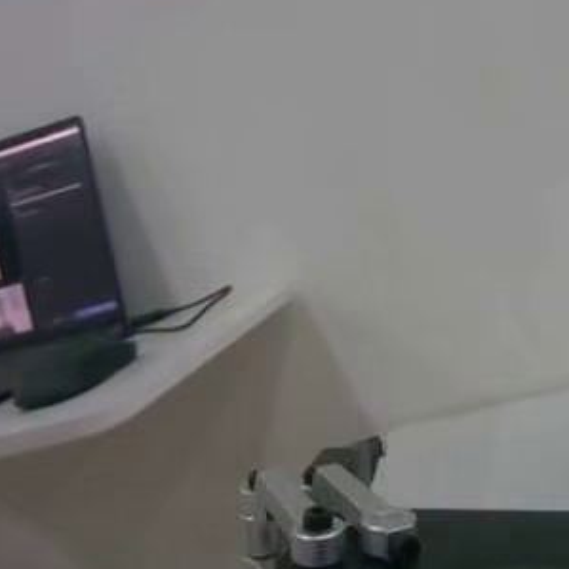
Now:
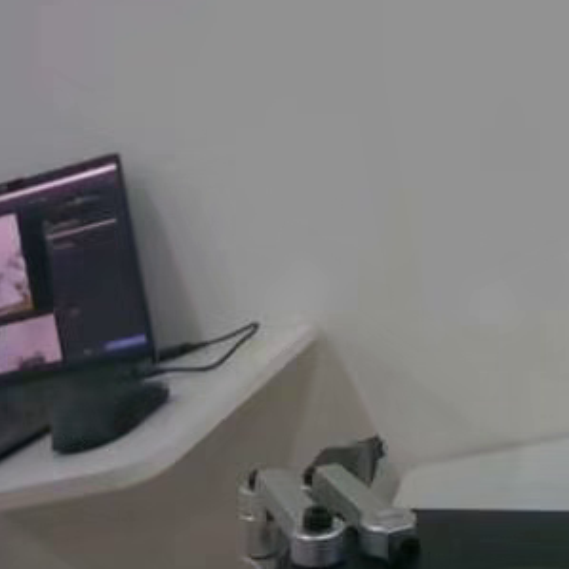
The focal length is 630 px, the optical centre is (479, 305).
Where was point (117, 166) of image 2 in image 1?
[79, 129]
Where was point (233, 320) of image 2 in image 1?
[205, 285]
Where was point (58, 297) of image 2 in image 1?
[25, 266]
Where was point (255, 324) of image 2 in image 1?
[228, 287]
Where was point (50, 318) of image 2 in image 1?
[18, 288]
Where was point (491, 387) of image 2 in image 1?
[470, 343]
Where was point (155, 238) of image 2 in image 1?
[123, 204]
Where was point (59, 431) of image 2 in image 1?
[22, 386]
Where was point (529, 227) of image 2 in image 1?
[503, 179]
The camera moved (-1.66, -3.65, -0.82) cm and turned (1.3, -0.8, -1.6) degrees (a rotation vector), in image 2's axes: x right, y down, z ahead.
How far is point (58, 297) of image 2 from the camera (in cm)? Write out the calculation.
In image 1: (25, 266)
Lens distortion: too large to triangulate
Depth ≈ 76.4 cm
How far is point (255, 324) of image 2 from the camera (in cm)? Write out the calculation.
In image 1: (228, 287)
Lens distortion: small
Without the rotation = (228, 287) rotated by (-1.3, 0.8, 1.6) degrees = (239, 295)
Disparity in y = 295 − 324 = -29 px
Pixels from centre = 295 − 305 = -10 px
Depth = (focal length × move down − pixels from centre × move ahead) ÷ disparity = (630 × (-3.65) − (-10) × (-0.82)) ÷ (-29) = (-2299.5 − 8.2) ÷ (-29) = -2307.7 ÷ (-29) = 79.6 cm
